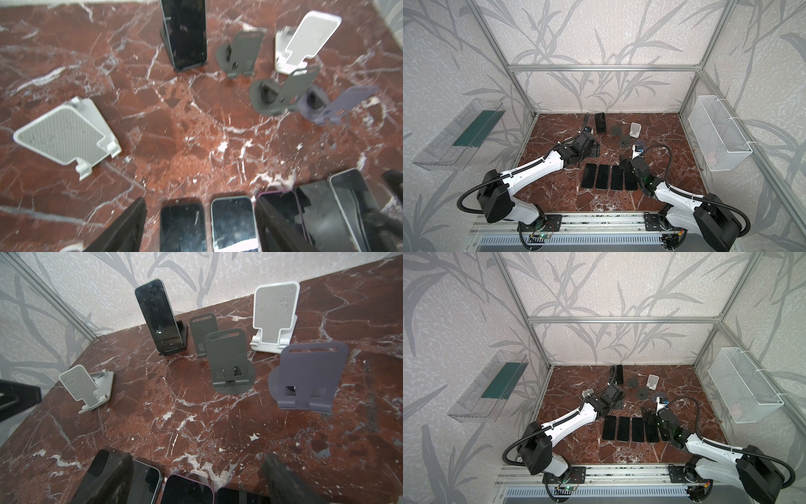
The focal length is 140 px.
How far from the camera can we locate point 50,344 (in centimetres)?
60.3

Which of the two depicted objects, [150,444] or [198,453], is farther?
[150,444]

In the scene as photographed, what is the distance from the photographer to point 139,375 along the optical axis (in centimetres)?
38.9

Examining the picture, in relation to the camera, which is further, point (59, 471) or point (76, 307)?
point (76, 307)

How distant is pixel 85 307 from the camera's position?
623mm

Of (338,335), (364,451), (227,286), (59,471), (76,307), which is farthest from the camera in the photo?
(76,307)

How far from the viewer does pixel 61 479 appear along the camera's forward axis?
0.908ft

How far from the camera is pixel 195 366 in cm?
32.9

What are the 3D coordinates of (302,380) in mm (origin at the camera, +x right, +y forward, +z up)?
(131, 175, -2)

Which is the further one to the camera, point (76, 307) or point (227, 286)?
point (76, 307)

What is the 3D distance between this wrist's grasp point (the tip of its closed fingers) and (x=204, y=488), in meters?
0.117

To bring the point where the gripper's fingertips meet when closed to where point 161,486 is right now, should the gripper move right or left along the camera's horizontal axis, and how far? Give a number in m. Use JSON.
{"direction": "left", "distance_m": 0.050}

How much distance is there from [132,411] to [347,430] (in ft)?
1.164

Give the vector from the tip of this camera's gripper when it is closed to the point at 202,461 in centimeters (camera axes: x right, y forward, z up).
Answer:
(1.0, 11.4, -6.3)

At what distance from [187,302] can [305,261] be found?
357mm

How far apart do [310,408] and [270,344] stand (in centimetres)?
13.6

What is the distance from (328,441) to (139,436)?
0.291 m

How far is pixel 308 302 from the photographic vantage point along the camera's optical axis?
1.054ft

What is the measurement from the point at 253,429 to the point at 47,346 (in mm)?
827

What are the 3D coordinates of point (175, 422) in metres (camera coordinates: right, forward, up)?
(-0.038, 0.263, -0.075)

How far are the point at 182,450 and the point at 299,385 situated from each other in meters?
0.189

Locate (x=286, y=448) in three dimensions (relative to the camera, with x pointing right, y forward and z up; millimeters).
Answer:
(118, 183, -84)

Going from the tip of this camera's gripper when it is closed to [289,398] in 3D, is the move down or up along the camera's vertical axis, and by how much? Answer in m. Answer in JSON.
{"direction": "up", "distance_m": 0.025}

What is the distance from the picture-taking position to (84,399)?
1.141 ft

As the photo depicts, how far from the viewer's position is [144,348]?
463mm

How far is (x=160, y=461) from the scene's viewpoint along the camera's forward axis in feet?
0.756

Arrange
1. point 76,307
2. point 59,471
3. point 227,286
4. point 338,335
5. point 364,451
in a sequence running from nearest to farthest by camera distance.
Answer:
1. point 364,451
2. point 338,335
3. point 59,471
4. point 227,286
5. point 76,307
